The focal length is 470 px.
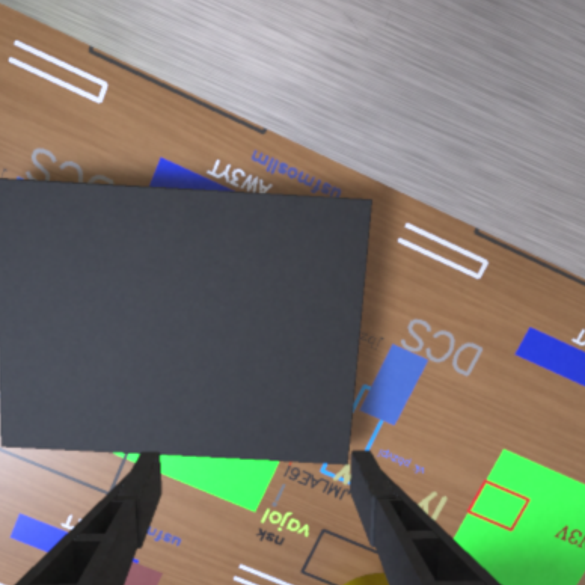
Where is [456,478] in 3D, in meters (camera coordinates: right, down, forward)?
(0.090, 0.104, 0.261)

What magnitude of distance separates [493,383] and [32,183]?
25.3cm

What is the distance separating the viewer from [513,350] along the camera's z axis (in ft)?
0.84

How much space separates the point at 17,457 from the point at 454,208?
268mm

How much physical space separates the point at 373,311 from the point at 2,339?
18.6cm

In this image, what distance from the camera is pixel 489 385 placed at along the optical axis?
0.26 meters

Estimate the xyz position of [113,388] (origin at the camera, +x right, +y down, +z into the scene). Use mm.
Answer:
(-88, 47, 221)

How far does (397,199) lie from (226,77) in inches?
4.06

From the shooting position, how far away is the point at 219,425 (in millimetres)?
226

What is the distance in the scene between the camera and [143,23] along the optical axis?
22.9 centimetres

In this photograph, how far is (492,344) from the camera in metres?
0.26

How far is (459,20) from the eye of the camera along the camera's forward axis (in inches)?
9.46

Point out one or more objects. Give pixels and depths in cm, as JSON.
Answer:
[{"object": "box", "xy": [178, 320], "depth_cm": 22.0}]

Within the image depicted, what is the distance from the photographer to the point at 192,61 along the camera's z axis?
232 millimetres

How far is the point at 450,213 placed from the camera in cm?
24.8
